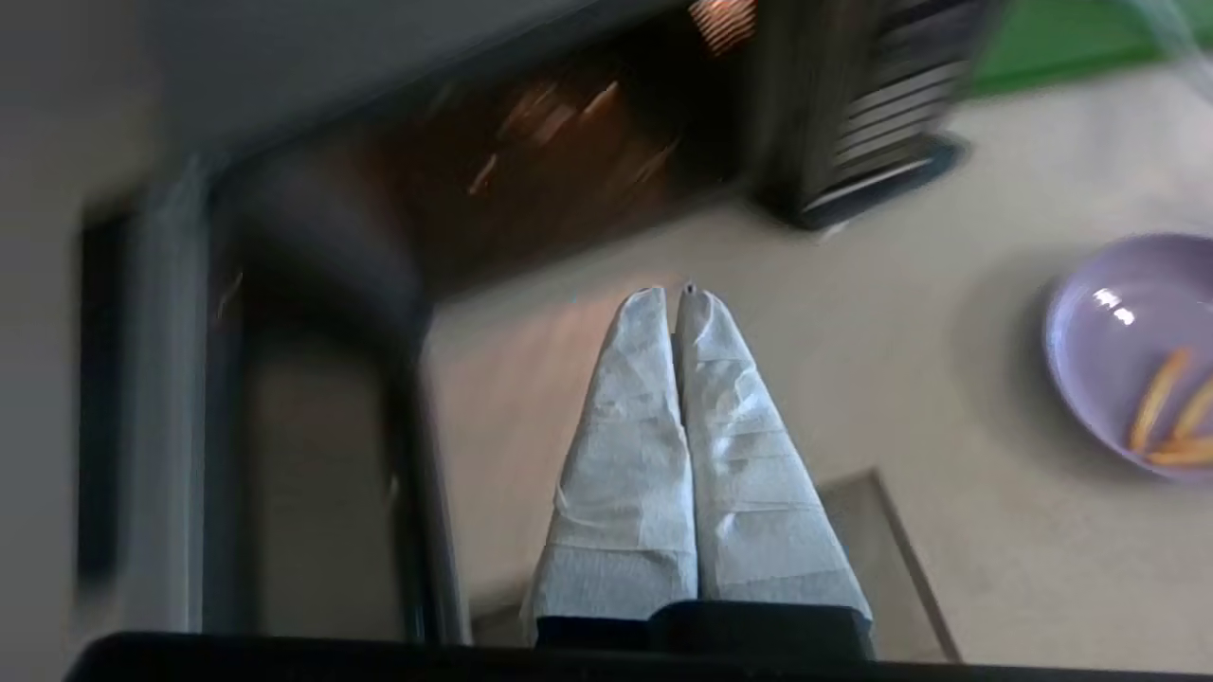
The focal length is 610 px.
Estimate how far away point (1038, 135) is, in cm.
52.6
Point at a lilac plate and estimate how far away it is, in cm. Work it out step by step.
Location: (1131, 309)
Endpoints: (1128, 239), (1128, 458)
Size in the image = 458 - 239 = 219 px
Real size ≈ 16.9 cm
Distance = focal length × real size / size in the image = 610 × 16.9 / 219 = 47.1 cm
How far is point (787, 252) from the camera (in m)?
0.53
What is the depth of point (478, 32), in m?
0.31
